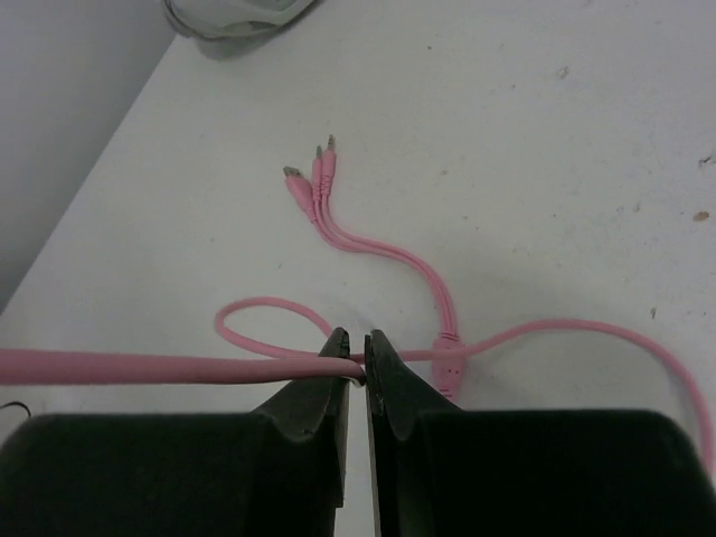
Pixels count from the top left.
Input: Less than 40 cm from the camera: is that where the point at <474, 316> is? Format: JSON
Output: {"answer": true}
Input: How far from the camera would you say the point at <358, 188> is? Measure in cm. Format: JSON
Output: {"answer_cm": 30}
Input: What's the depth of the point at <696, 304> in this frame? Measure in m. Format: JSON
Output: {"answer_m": 0.18}
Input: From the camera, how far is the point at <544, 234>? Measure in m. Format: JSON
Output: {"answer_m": 0.22}
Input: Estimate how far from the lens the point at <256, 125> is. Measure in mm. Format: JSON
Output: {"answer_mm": 380}
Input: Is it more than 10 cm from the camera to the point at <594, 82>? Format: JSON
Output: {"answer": true}
